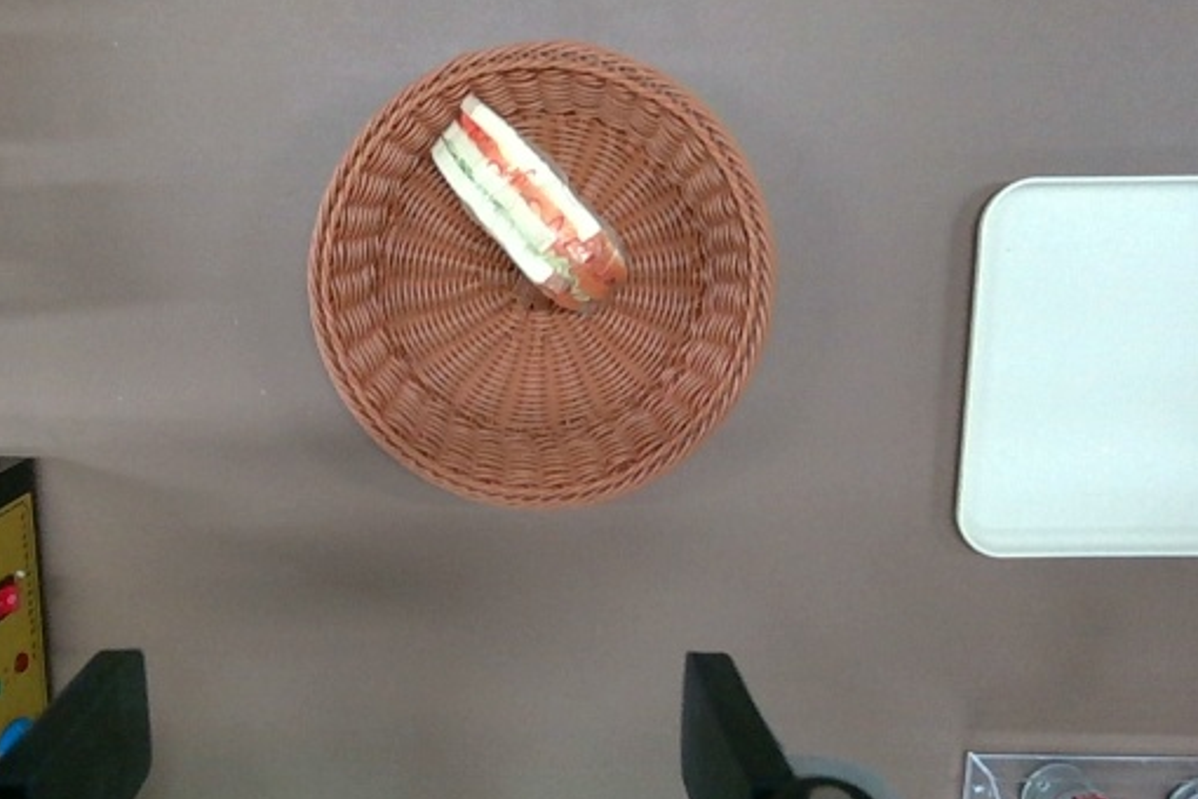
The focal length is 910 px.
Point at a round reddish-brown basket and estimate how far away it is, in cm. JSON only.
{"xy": [379, 351], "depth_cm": 61.6}
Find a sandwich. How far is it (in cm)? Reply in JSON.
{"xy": [532, 205], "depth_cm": 51.4}
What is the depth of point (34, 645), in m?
0.656
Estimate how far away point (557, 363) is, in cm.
62.6
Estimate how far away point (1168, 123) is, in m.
0.599
